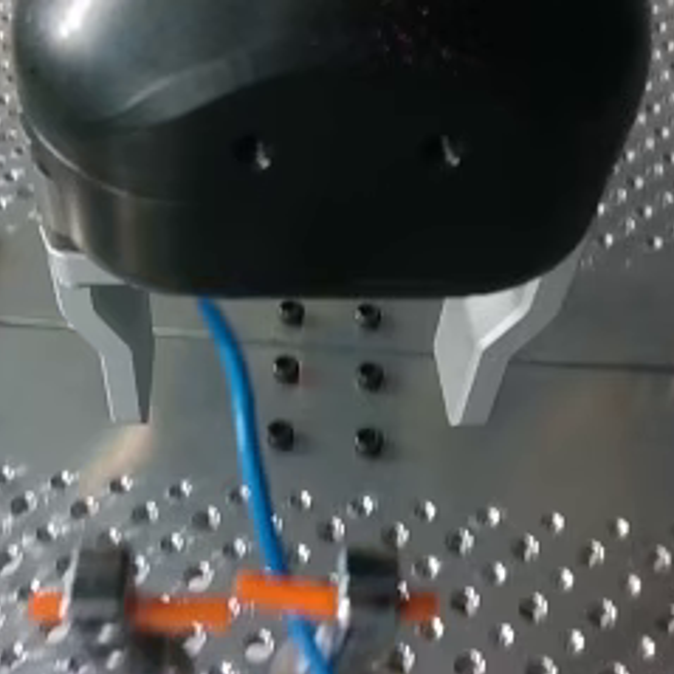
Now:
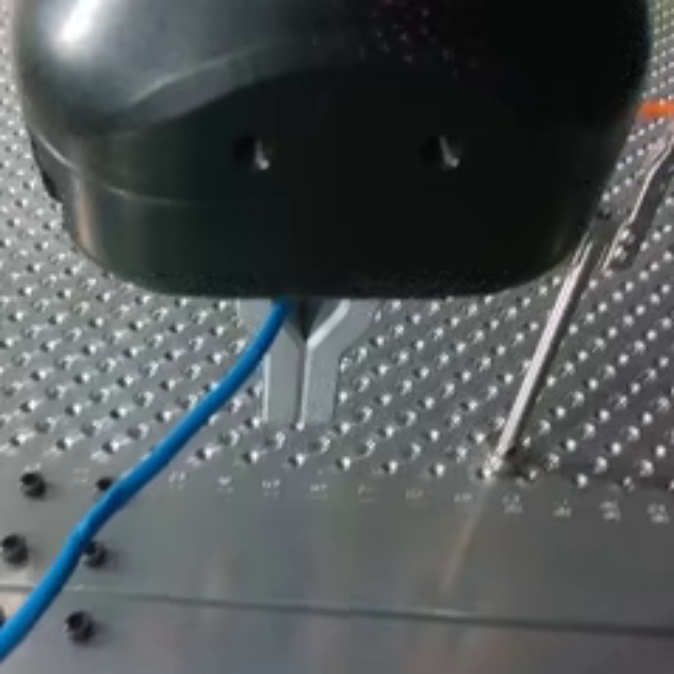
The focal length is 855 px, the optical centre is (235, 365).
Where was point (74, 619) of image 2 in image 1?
[363, 372]
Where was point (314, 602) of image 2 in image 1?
[597, 361]
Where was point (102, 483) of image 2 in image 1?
hidden
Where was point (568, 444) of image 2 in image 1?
out of view
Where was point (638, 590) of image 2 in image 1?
out of view
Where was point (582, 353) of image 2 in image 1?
out of view
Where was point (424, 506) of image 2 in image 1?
out of view
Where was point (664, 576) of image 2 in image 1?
out of view
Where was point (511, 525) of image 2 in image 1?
out of view
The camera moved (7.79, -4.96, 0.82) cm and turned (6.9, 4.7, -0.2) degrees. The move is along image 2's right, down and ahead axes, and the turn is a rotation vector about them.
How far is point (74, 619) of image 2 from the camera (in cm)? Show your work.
Match in image 1: (363, 372)
Lens distortion: small
With the camera's turn undone = (363, 372) rotated by (-6.9, -4.7, 0.2) degrees = (292, 475)
Disparity in x = 292 − 74 = 218 px
Pixels from centre = 292 − 235 = 57 px
Depth = (focal length × move right − pixels from centre × move ahead) / disparity = (855 × 7.79 − 57 × 0.82) / 218 = (6660.45 − 46.74) / 218 = 6613.71 / 218 = 30.3 cm
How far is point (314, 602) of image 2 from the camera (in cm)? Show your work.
Match in image 1: (597, 361)
Lens distortion: small
With the camera's turn undone = (597, 361) rotated by (-6.9, -4.7, 0.2) degrees = (519, 464)
Disparity in x = 519 − 314 = 205 px
Pixels from centre = 519 − 235 = 284 px
Depth = (focal length × move right − pixels from centre × move ahead) / disparity = (855 × 7.79 − 284 × 0.82) / 205 = (6660.45 − 232.88) / 205 = 6427.57 / 205 = 31.4 cm
